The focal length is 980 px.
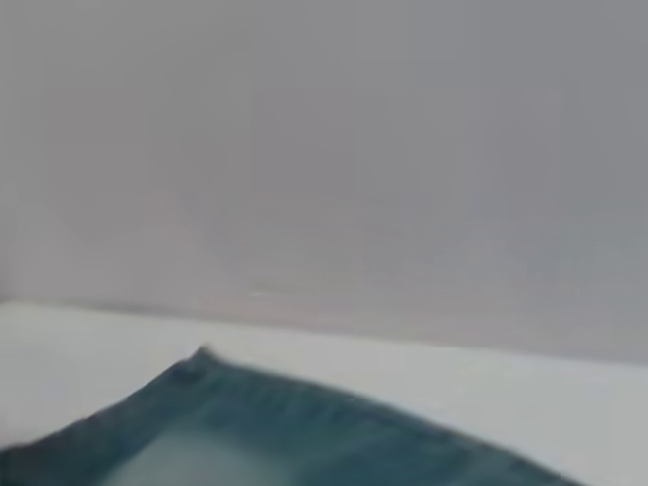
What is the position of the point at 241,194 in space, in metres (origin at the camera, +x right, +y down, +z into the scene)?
(-0.057, -0.034, 0.672)

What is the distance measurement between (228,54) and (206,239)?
157 mm

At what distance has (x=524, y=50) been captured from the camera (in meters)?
0.497

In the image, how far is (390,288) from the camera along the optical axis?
61.1 cm

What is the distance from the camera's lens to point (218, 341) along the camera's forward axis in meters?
0.702

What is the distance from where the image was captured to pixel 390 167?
0.571 metres

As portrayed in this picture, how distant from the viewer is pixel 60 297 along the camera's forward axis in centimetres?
86.8

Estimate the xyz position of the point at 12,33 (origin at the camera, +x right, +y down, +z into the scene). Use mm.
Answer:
(-242, -163, 753)

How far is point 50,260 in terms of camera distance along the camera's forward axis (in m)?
0.855

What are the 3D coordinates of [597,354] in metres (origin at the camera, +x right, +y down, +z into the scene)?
(0.146, 0.060, 0.538)

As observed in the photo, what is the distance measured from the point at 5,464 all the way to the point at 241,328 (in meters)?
0.195

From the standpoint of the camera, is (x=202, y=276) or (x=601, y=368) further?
(x=202, y=276)

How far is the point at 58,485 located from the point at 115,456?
0.120 feet

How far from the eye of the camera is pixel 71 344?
2.557 feet

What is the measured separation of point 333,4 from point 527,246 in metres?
0.170

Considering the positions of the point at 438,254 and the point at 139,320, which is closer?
the point at 438,254

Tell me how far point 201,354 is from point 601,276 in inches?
11.15

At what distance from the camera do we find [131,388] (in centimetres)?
66.2

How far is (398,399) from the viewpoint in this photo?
1.801ft

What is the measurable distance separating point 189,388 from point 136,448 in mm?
62

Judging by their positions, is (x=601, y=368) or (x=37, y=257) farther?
(x=37, y=257)
